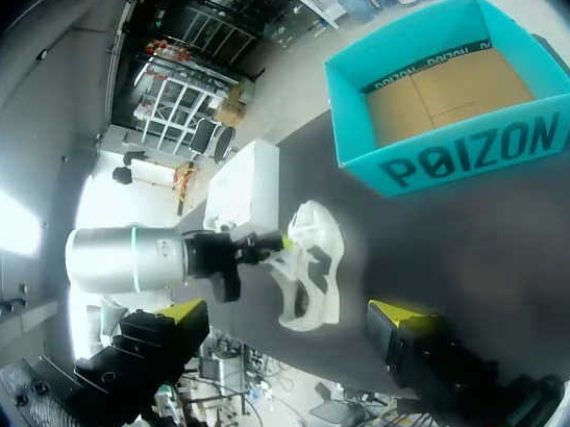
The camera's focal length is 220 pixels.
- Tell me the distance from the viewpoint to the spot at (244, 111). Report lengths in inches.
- About 127.7 in.
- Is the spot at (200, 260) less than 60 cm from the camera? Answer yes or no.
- Yes.
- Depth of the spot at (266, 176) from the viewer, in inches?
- About 26.2 in.
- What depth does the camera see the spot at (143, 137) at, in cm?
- About 392.5 cm.
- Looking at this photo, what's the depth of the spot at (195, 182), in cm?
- About 439.8 cm.
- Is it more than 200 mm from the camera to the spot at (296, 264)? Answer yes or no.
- Yes.
